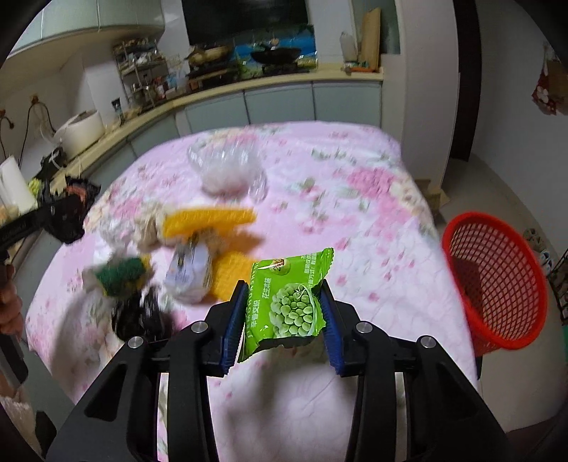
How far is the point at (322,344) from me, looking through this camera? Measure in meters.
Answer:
Estimated at 0.142 meters.
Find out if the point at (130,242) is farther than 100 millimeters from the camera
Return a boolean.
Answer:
True
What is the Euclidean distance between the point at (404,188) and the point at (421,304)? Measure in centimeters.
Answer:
Close to 16.9 centimeters.
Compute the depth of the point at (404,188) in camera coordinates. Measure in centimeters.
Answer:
Approximately 25.5 centimeters.
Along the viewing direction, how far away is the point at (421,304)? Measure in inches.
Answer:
That's 5.7 inches.
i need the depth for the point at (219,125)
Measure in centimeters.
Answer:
The depth is 110.1 centimeters.
